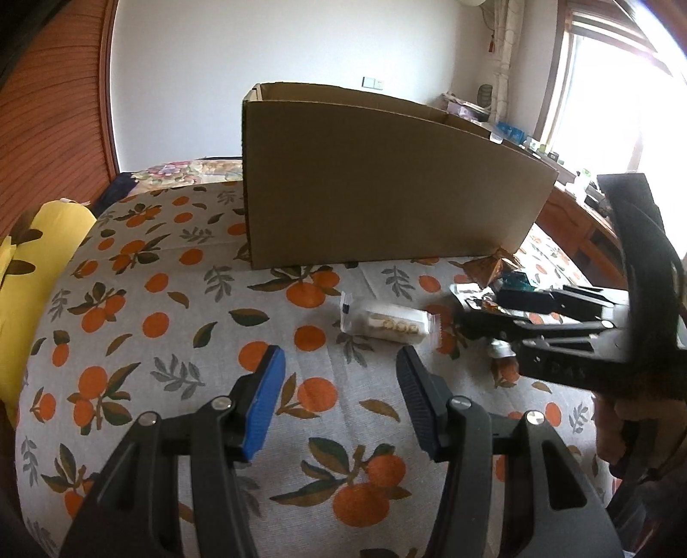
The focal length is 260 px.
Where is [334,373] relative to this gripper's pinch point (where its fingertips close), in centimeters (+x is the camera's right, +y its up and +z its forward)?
(-0.4, -1.5, 1.3)

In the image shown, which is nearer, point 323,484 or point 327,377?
point 323,484

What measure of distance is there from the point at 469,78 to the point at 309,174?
247.5cm

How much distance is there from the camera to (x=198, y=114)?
132.8 cm

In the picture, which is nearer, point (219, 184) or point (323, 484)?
point (323, 484)

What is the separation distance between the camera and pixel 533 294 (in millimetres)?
174

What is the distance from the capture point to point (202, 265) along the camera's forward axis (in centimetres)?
18.6

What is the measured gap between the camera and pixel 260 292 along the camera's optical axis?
177 mm

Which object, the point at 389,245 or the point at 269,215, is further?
the point at 389,245

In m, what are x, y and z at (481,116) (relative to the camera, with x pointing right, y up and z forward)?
(1.104, 1.336, 1.548)

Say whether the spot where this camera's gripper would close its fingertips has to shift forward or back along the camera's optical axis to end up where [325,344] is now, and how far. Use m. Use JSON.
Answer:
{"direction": "forward", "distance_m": 0.026}

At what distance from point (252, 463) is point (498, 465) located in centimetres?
13.7

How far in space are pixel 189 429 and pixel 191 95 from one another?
1991mm

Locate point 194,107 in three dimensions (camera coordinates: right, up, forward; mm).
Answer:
(-1003, 1207, 1276)

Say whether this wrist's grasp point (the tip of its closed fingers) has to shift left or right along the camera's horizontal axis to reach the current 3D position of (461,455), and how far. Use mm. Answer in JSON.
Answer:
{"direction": "right", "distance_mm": 31}

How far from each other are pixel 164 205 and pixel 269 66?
1711 millimetres

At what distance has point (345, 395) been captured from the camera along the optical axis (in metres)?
0.14

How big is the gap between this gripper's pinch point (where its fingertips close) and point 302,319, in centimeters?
4.5

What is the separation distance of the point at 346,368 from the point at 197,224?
19.4 cm

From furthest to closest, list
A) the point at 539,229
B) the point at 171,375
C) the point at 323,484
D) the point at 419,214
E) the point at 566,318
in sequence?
the point at 539,229 > the point at 566,318 > the point at 419,214 > the point at 171,375 > the point at 323,484

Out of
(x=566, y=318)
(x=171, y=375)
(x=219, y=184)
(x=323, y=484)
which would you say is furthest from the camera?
(x=219, y=184)

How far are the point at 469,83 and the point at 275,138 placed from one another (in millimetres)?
2482

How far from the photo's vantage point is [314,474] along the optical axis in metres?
0.10

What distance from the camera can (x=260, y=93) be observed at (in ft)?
0.83

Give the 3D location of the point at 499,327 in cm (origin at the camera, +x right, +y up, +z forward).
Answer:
(10.0, -2.7, 14.5)

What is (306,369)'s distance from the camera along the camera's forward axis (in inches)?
5.60

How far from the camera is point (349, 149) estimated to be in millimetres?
137
